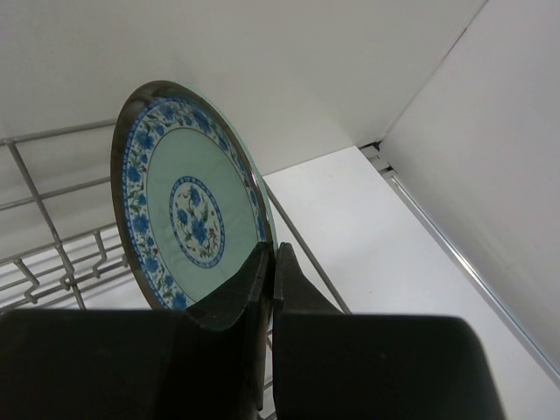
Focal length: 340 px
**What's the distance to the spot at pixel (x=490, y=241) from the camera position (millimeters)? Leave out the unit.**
530

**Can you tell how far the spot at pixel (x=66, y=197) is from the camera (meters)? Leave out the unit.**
0.296

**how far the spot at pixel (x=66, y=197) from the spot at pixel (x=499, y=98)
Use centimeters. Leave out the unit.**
52.3

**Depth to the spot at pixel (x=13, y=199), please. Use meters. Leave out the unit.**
0.267

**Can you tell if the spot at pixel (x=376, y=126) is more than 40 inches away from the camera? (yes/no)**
No.

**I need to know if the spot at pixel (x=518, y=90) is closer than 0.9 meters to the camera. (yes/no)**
Yes.

